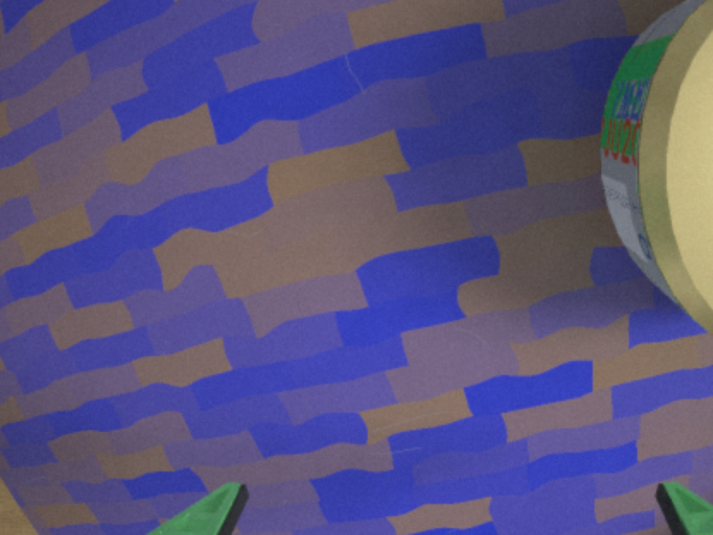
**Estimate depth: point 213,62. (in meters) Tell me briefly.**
The distance between the lens and point 213,62 is 0.125 meters.

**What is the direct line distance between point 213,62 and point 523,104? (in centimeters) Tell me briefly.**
The distance separating point 213,62 and point 523,104 is roughly 7.6 centimeters.

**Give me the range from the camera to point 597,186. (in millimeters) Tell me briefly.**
The z-distance from the camera to point 597,186 is 119 millimeters.

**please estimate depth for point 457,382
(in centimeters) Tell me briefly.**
In camera coordinates, point 457,382 has a depth of 13.9 centimeters.

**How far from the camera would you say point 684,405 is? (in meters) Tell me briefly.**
The range from the camera to point 684,405 is 0.130 meters.

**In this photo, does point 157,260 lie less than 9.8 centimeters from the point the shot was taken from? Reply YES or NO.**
NO

